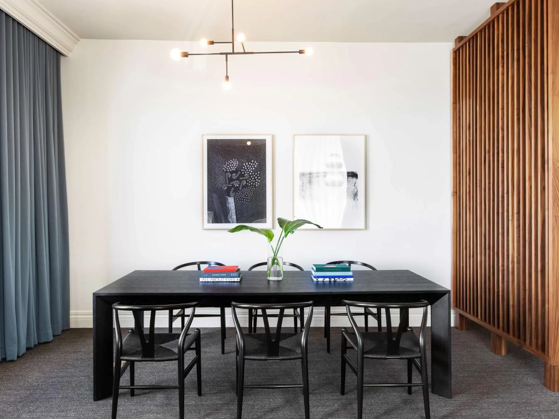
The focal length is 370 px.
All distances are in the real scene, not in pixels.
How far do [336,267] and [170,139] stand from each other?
2.36 m

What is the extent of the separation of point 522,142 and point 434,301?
149 centimetres

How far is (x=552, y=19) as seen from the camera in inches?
102

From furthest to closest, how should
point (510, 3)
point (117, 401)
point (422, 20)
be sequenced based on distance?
1. point (422, 20)
2. point (510, 3)
3. point (117, 401)

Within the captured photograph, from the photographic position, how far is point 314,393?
8.68ft

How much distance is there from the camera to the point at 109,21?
145 inches

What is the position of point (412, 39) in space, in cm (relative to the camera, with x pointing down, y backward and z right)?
(-185, -403, 145)

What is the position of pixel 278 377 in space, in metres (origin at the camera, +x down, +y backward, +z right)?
(1.31, -2.90, -0.01)

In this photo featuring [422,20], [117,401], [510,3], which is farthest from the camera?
[422,20]

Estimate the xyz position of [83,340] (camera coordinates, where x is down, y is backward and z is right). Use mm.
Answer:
(1288, -3696, -1929)

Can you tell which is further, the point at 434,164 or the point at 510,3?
the point at 434,164

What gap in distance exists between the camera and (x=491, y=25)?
3.37 meters

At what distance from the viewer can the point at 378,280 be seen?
112 inches

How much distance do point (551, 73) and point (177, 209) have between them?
3529 millimetres

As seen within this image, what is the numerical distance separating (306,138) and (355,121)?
583mm

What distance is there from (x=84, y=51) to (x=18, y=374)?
3212 mm

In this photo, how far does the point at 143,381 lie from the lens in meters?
2.84

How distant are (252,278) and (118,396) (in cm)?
121

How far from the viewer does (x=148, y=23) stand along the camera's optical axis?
369 cm

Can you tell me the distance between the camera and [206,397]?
2.59 m

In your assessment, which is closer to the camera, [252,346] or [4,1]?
[252,346]

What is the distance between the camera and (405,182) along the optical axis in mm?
4124

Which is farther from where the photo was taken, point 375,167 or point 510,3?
point 375,167
